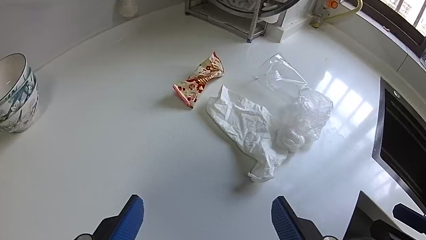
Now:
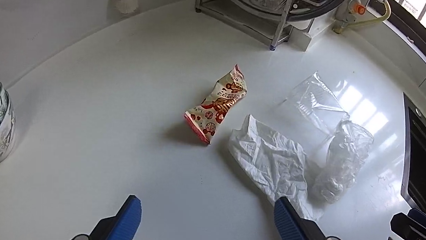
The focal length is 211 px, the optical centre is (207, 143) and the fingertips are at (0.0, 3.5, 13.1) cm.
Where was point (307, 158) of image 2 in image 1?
[272, 118]
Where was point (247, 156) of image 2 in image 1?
[221, 114]
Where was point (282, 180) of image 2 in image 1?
[249, 131]
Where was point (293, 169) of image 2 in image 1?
[258, 124]
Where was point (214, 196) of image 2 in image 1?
[195, 143]
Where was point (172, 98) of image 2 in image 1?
[165, 79]
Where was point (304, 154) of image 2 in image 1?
[268, 114]
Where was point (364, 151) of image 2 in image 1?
[324, 114]
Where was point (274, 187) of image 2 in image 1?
[243, 136]
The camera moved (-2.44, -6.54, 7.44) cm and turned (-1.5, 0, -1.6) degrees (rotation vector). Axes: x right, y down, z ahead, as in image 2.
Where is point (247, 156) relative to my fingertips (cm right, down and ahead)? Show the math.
Same point in image 1: (221, 114)
Lens distortion: small
Corrected for the turn = (221, 114) rotated by (1.5, 0, 1.6) degrees = (222, 109)
Shift in y = 109 - 156 = -47 px
Pixels from centre = 109 - 143 = -34 px
Depth = (focal length · move down - pixels from centre · move ahead) / shift = (211 · (-6.54) - (-34) · 7.44) / (-47) = (-1379.94 - (-252.96)) / (-47) = -1126.98 / (-47) = 24.0 cm
Right of the camera = (x - centre x) · depth / focal length = (247 - 207) · 24.0 / 211 = 4.5 cm
Down from the camera = (y - centre y) · depth / focal length = (156 - 143) · 24.0 / 211 = 1.5 cm
Offset = (right, down, depth) - fingertips = (4.5, 1.5, 24.0) - (0.0, 3.5, 13.1) = (4.5, -2.0, 10.9) cm
If I closed now, would that point be between the fingertips? no
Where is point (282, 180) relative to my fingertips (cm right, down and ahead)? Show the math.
Same point in image 1: (249, 131)
Lens distortion: small
Corrected for the turn = (249, 131) rotated by (1.5, 0, 1.6) degrees = (249, 127)
Shift in y = 127 - 180 = -53 px
Pixels from centre = 127 - 143 = -16 px
Depth = (focal length · move down - pixels from centre · move ahead) / shift = (211 · (-6.54) - (-16) · 7.44) / (-53) = (-1379.94 - (-119.04)) / (-53) = -1260.9 / (-53) = 23.8 cm
Right of the camera ≈ 8.9 cm
Down from the camera ≈ 4.4 cm
Offset = (right, down, depth) - fingertips = (8.9, 4.4, 23.8) - (0.0, 3.5, 13.1) = (8.9, 0.9, 10.7) cm
If I closed now, would that point be between the fingertips? no
